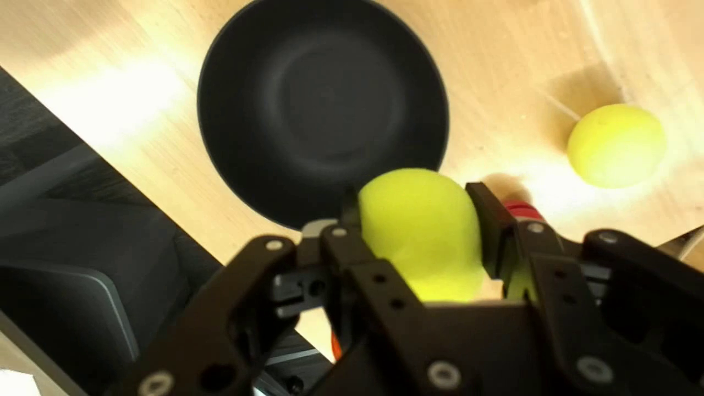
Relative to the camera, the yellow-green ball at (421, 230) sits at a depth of 13.9 cm.
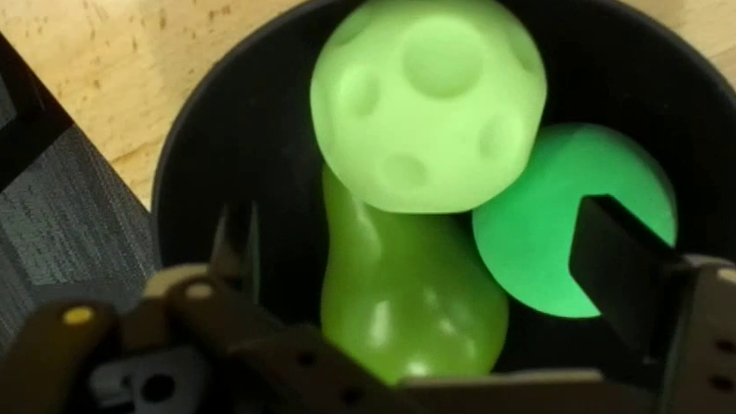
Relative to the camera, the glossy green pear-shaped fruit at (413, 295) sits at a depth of 22.5 cm.
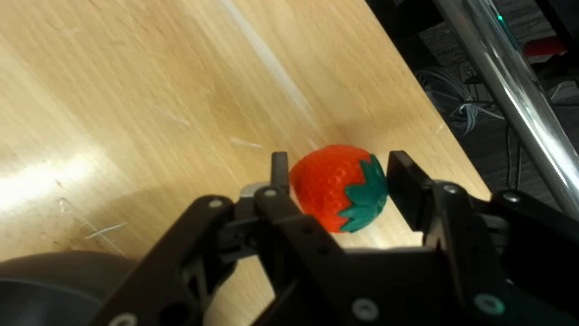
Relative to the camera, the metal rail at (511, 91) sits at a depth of 22.7 cm.
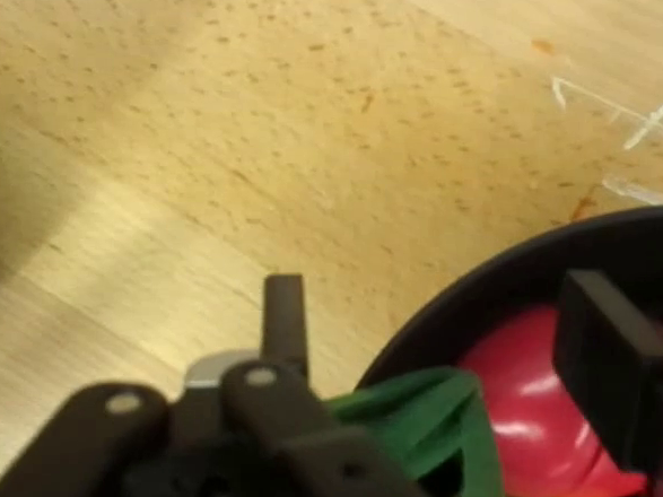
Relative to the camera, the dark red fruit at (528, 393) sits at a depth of 19.3 cm.
